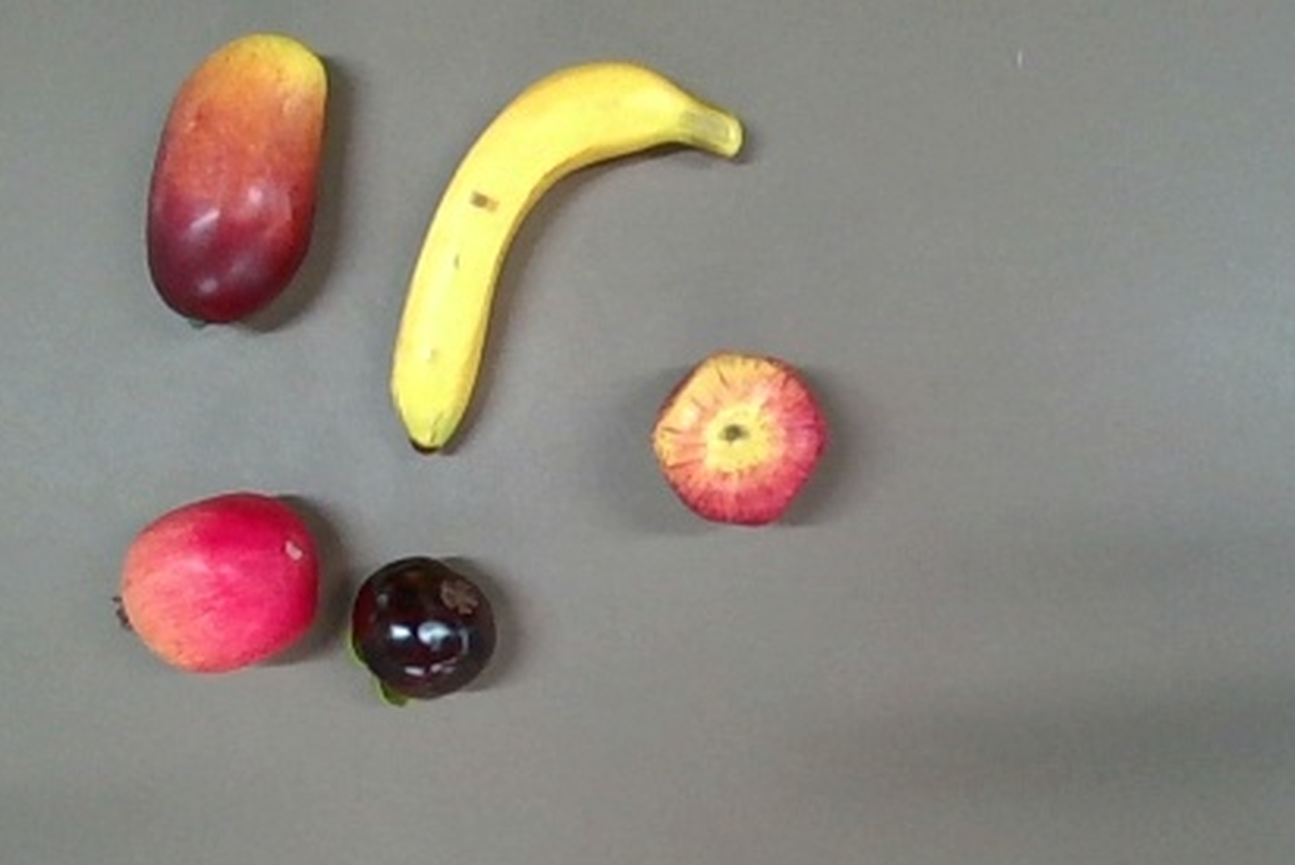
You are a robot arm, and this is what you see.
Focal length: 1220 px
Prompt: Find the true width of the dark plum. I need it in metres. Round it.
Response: 0.06

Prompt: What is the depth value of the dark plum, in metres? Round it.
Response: 0.50

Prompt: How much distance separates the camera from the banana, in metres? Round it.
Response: 0.50

